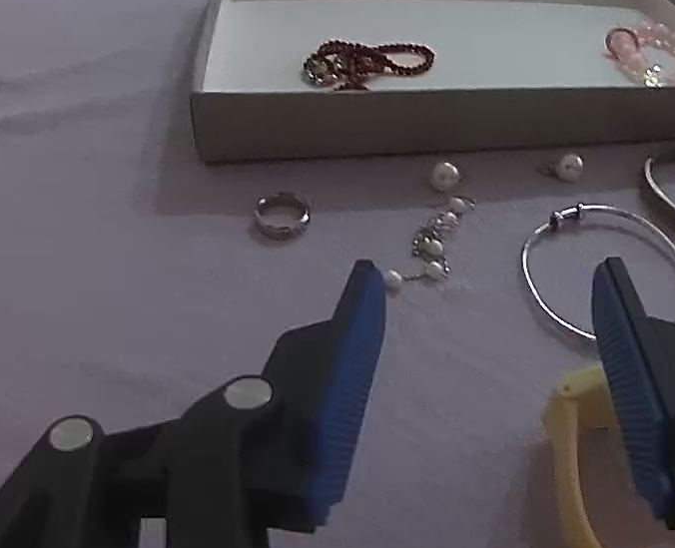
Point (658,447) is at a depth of 7.0 cm.
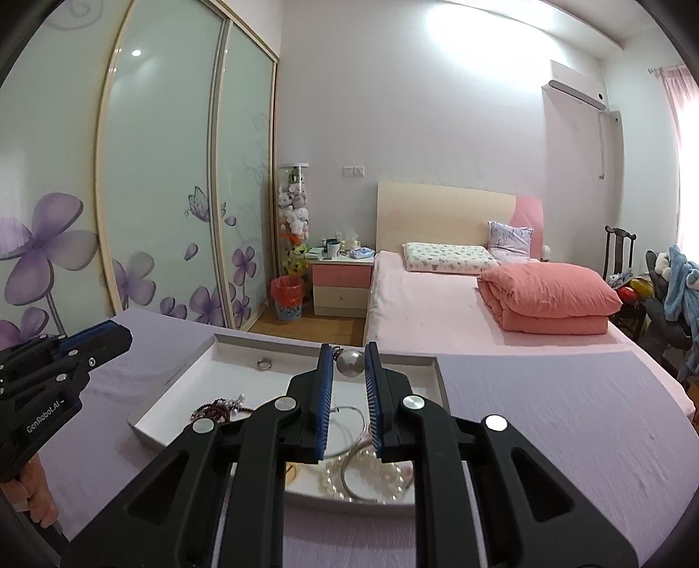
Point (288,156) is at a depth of 206.1 cm.
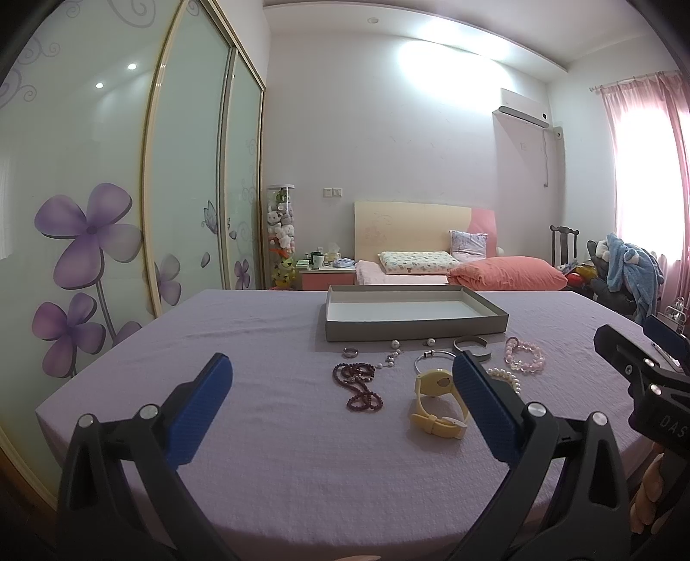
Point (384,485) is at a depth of 16.3 cm.
